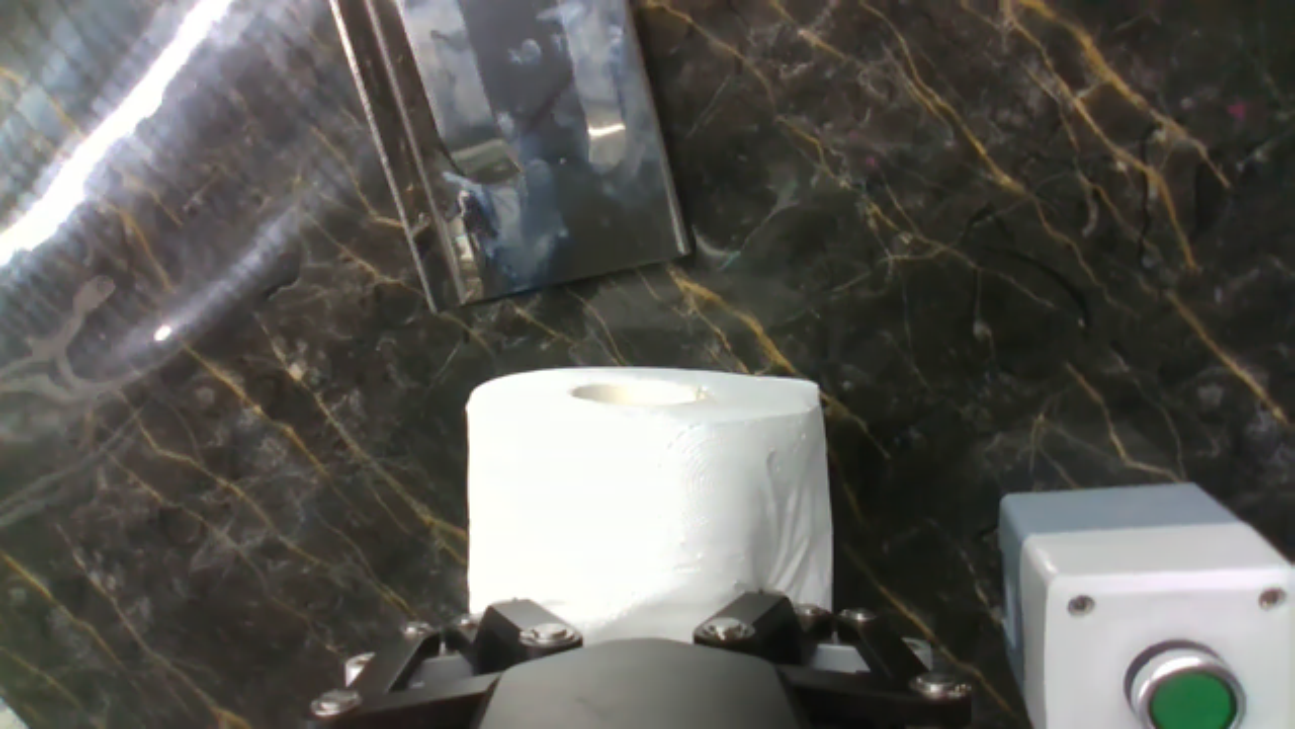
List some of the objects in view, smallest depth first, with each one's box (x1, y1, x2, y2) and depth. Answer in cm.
- white box with green button: [1000, 484, 1295, 729], 27.1 cm
- shiny metal plate: [334, 0, 690, 310], 33.7 cm

